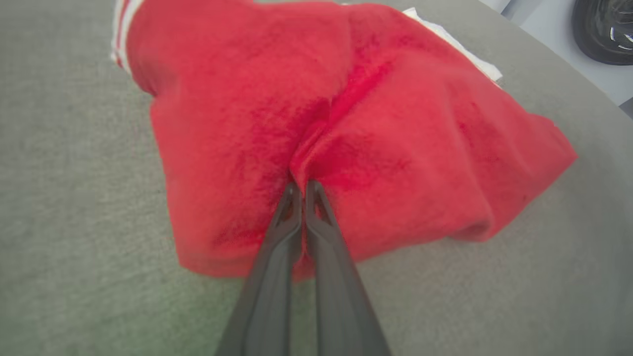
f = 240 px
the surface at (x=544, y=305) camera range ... 5.6 inches
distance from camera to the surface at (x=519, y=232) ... 6.5 inches
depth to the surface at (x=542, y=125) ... 6.2 inches
